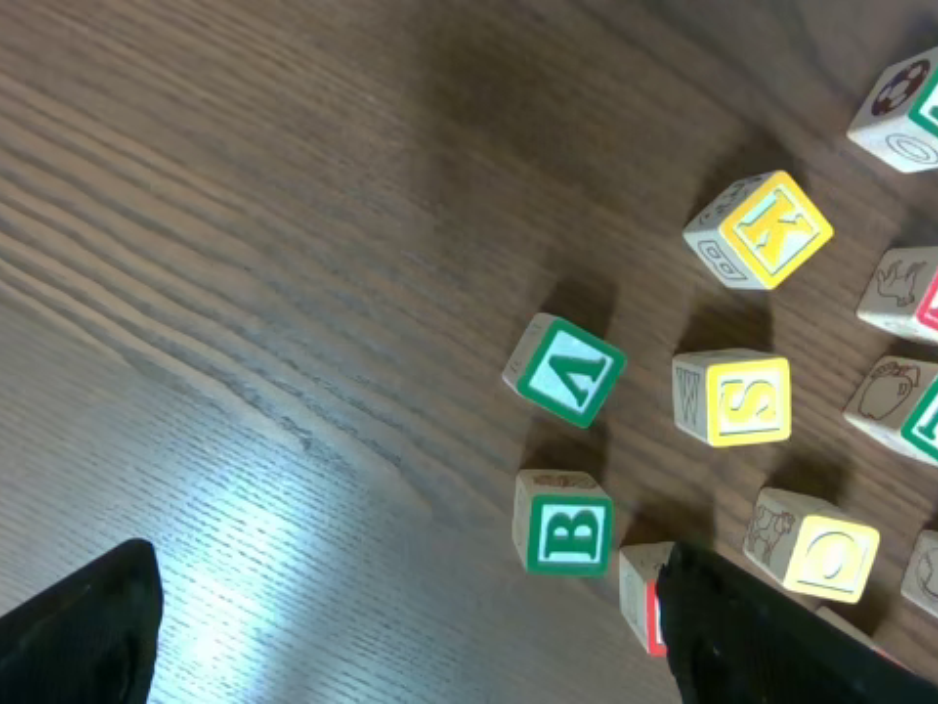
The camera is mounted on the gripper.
Operator: If the frame were rotated by two half-turns, where would the yellow block at [837, 544] sit relative to the green-edged cube at [563, 370], left or right?
Robot: Right
Operator: If you index the photo as a matrix with rows counted from the top, does the yellow block at [837, 544] sit in an earlier row than the green-edged cube at [563, 370]?
Robot: No
